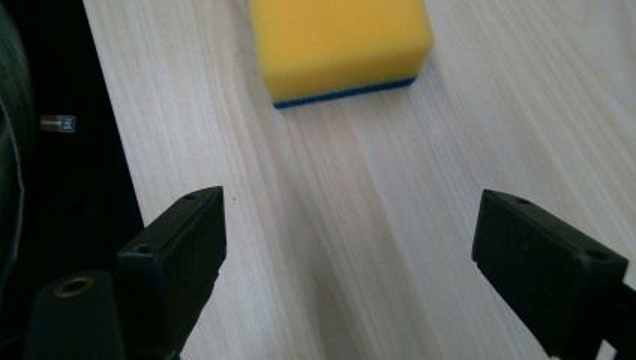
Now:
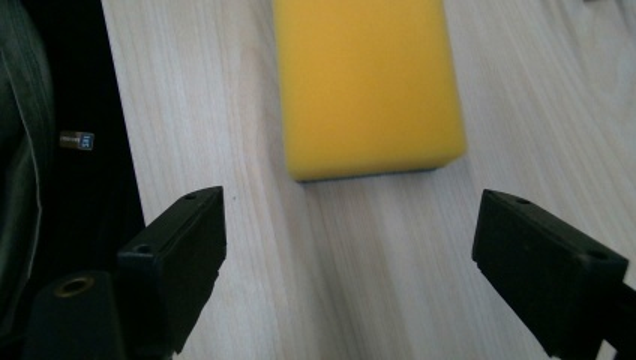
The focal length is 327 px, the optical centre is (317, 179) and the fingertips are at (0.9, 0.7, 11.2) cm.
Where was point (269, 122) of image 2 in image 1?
[244, 58]
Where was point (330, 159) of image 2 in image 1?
[303, 59]
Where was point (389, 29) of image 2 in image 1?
out of view
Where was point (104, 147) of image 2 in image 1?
[86, 127]
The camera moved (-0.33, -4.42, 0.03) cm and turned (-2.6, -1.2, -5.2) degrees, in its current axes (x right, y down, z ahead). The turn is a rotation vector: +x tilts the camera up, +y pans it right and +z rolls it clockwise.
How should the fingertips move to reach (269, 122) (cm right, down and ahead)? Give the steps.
Match in image 1: (244, 58)
Lens distortion: small
Without the rotation = (244, 58) rotated by (2.6, 1.2, 5.2) degrees = (262, 35)
Disparity in y = 35 − 122 = -87 px
Pixels from centre = 35 − 179 = -144 px
Depth = (focal length × move down − pixels from centre × move ahead) ÷ disparity = (327 × (-4.42) − (-144) × 0.03) ÷ (-87) = (-1445.34 − (-4.32)) ÷ (-87) = -1441.02 ÷ (-87) = 16.6 cm
Right of the camera = (x − centre x) × depth ÷ focal length = (269 − 317) × 16.6 ÷ 327 = -2.4 cm
Down from the camera = (y − centre y) × depth ÷ focal length = (122 − 179) × 16.6 ÷ 327 = -2.9 cm
Offset = (right, down, depth) − fingertips = (-2.4, -2.9, 16.6) − (0.9, 0.7, 11.2) = (-3.3, -3.6, 5.4) cm
Between the fingers? no
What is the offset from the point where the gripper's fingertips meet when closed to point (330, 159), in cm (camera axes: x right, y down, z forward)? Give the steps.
Match in image 1: (303, 59)
Lens distortion: small
Without the rotation = (303, 59) rotated by (2.6, 1.2, 5.2) degrees = (321, 41)
Disparity in y = 41 − 159 = -118 px
Pixels from centre = 41 − 179 = -138 px
Depth = (focal length × move down − pixels from centre × move ahead) ÷ disparity = (327 × (-4.42) − (-138) × 0.03) ÷ (-118) = (-1445.34 − (-4.14)) ÷ (-118) = -1441.2 ÷ (-118) = 12.2 cm
Right of the camera = (x − centre x) × depth ÷ focal length = (330 − 317) × 12.2 ÷ 327 = 0.5 cm
Down from the camera = (y − centre y) × depth ÷ focal length = (159 − 179) × 12.2 ÷ 327 = -0.7 cm
Offset = (right, down, depth) − fingertips = (0.5, -0.7, 12.2) − (0.9, 0.7, 11.2) = (-0.4, -1.4, 1.0) cm
Between the fingers? maybe
